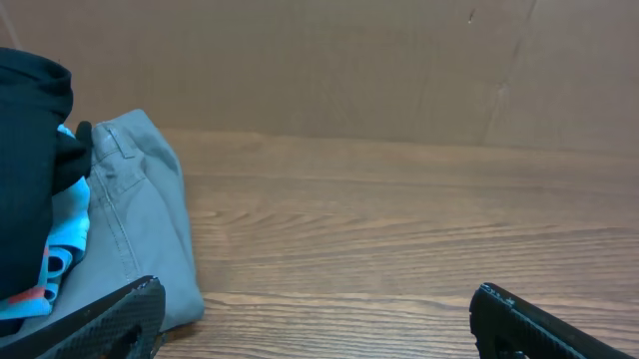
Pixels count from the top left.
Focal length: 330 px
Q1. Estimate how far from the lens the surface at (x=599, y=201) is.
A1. 487 millimeters

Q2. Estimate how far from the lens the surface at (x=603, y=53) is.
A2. 558 millimeters

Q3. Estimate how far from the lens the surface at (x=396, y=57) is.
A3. 541 millimeters

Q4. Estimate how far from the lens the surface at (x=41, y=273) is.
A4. 198 millimeters

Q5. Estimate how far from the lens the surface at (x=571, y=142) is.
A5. 652 millimeters

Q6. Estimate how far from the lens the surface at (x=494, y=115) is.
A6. 610 millimeters

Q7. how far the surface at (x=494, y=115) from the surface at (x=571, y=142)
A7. 191 millimeters

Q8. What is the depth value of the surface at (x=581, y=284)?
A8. 336 millimeters

